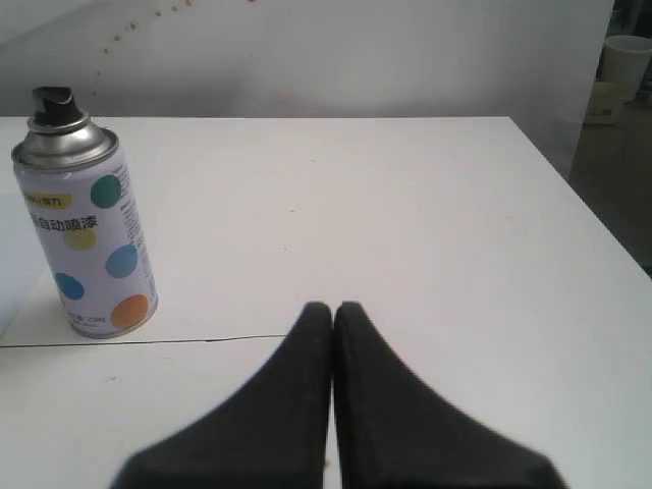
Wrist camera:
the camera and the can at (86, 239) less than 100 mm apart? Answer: No.
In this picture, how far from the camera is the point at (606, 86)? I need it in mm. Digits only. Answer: 2468
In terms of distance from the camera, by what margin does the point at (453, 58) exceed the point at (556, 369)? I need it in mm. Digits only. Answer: 341
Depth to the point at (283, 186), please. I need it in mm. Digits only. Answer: 543
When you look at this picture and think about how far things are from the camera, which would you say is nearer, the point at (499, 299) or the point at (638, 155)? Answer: point at (499, 299)
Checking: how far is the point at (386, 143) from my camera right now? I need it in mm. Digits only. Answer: 643
